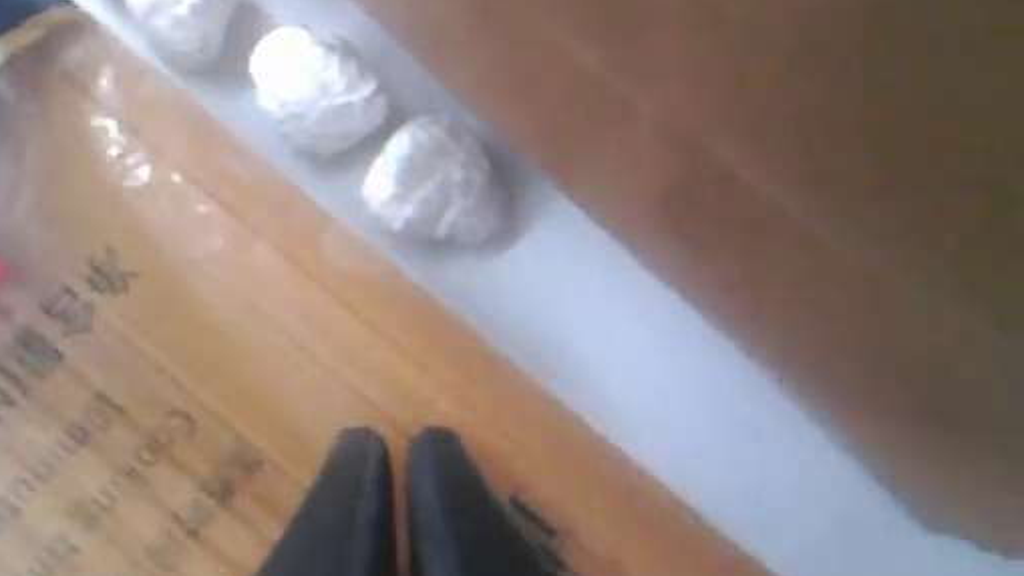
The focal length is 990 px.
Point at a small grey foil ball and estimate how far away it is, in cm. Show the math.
Pixel: (324, 101)
Edges: (262, 39), (363, 140)
Apparent size = √((363 - 262)² + (140 - 39)²) = 143 px
Physical size ≈ 2.0 cm
Depth = focal length × physical size / apparent size = 990 × 2.0 / 143 = 13.8 cm
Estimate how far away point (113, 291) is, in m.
0.117
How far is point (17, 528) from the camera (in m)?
0.114
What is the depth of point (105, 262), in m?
0.117
